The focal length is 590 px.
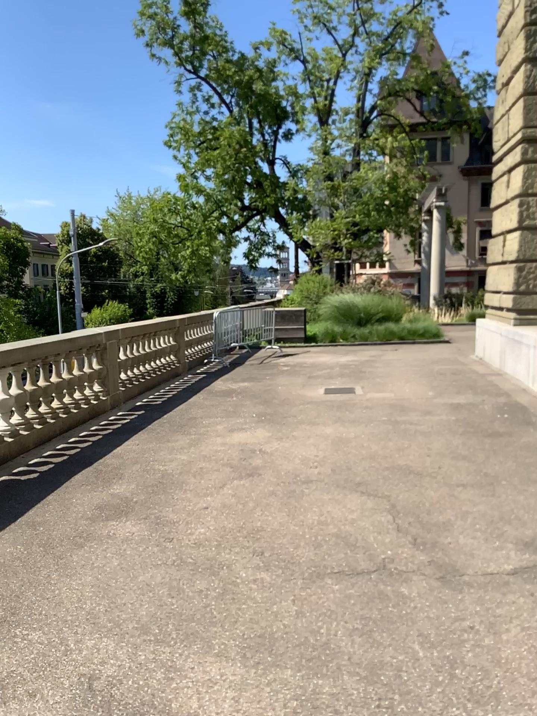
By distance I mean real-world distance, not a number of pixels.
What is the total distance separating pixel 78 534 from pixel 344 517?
1734 mm

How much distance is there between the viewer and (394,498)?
13.7 feet

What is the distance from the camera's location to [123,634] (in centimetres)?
269

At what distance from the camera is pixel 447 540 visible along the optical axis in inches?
137

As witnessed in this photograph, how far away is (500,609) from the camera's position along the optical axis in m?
2.72

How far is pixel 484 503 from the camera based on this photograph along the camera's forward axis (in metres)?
4.02

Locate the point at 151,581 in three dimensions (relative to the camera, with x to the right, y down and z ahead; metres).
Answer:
(-0.62, 1.24, 3.17)

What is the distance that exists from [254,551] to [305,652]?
101cm

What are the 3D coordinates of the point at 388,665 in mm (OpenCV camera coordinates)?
(482, 1253, 2359)

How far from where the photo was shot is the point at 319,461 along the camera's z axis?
499 centimetres

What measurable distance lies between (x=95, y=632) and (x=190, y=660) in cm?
54

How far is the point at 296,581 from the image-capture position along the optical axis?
3086 mm

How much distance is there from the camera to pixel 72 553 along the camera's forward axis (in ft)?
11.7

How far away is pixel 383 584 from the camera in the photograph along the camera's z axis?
3021mm

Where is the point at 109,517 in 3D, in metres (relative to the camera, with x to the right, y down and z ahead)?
(-1.10, 1.16, 4.13)
